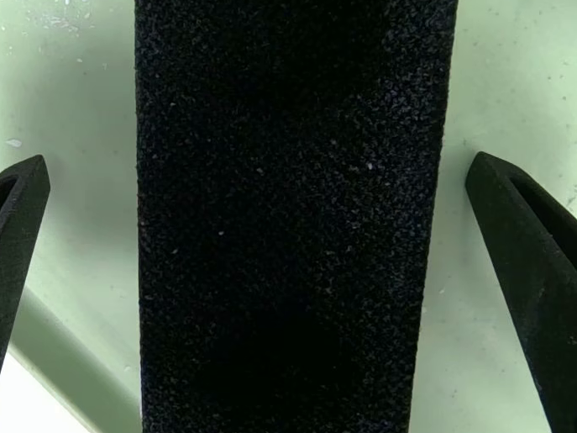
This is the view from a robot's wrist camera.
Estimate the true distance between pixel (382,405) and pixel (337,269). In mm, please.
28 millimeters

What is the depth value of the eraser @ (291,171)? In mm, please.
94 millimeters

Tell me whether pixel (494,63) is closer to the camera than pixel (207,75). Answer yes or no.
no

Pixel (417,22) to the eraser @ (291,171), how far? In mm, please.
31 millimeters

